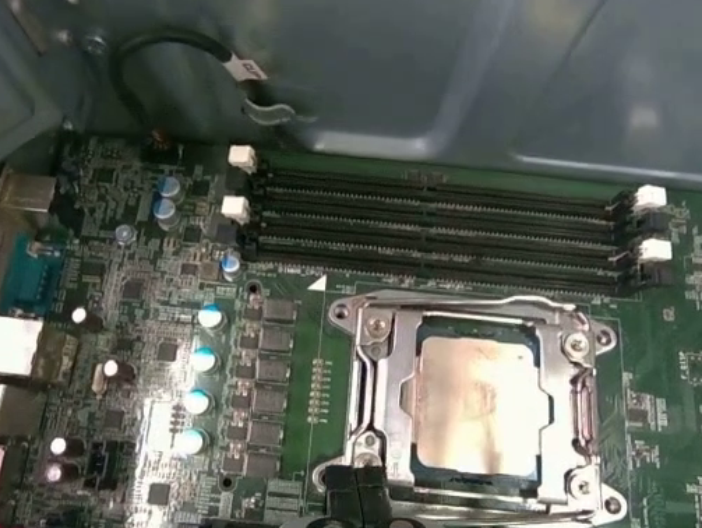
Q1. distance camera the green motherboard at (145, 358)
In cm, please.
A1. 18.6 cm or so.

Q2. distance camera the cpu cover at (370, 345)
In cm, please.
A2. 19.0 cm or so.

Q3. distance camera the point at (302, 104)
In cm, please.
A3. 19.8 cm or so.

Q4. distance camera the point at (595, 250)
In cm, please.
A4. 20.8 cm or so.

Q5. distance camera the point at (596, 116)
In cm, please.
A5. 18.7 cm or so.

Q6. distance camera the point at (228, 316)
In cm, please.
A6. 19.3 cm or so.

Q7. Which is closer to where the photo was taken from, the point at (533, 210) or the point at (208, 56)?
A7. The point at (208, 56) is in front.

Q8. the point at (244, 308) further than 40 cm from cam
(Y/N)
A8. N

